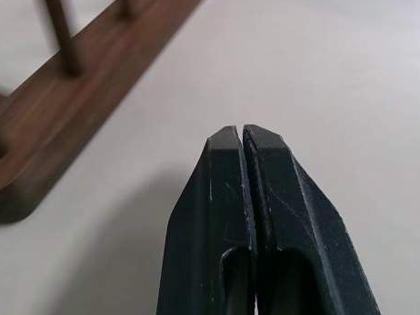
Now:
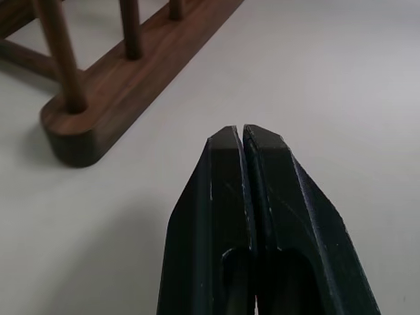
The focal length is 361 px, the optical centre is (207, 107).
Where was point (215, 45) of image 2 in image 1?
[179, 46]
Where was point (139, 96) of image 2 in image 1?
[81, 125]
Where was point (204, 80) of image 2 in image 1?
[165, 93]
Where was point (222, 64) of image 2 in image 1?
[187, 70]
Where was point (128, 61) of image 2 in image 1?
[66, 79]
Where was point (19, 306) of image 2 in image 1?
out of view
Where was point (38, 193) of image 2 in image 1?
out of view
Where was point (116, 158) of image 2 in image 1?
[54, 207]
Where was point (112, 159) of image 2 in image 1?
[48, 209]
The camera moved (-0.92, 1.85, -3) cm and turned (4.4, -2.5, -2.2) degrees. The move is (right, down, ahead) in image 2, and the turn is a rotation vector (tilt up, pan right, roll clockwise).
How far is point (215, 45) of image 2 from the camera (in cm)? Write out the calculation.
Match in image 1: (179, 46)
Lens distortion: small
With the camera's turn undone = (179, 46) rotated by (-4.4, 2.5, 2.2) degrees = (197, 74)
Shift in y = 74 - 45 = 29 px
Pixels from centre = 74 - 107 = -33 px
Depth = (focal length × move down - pixels from centre × move ahead) / shift = (361 × 1.85 - (-33) × (-3)) / 29 = (667.85 - 99) / 29 = 568.85 / 29 = 19.6 cm
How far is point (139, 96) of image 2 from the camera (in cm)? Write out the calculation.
Match in image 1: (81, 125)
Lens distortion: small
With the camera's turn undone = (81, 125) rotated by (-4.4, 2.5, 2.2) degrees = (97, 148)
Shift in y = 148 - 96 = 52 px
Pixels from centre = 148 - 107 = 41 px
Depth = (focal length × move down - pixels from centre × move ahead) / shift = (361 × 1.85 - 41 × (-3)) / 52 = (667.85 - (-123)) / 52 = 790.85 / 52 = 15.2 cm
